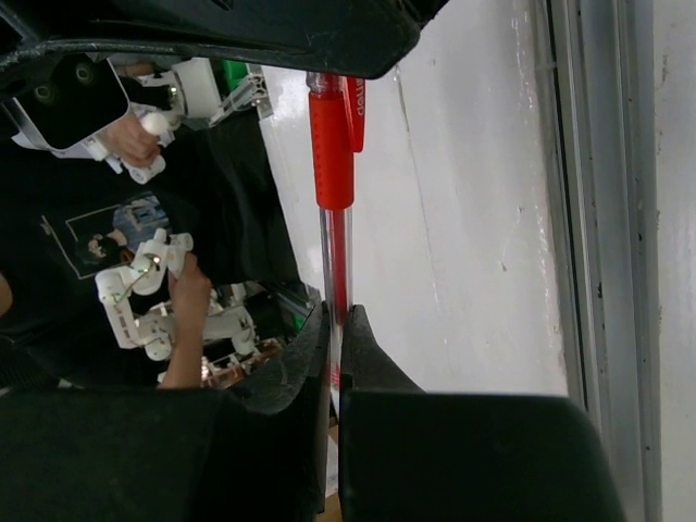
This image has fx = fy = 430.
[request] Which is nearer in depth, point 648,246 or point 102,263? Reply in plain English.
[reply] Point 648,246, by the look of it.
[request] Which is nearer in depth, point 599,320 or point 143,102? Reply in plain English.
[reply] Point 599,320, by the look of it.
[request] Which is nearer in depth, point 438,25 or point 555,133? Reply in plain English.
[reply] Point 555,133, by the look of it.
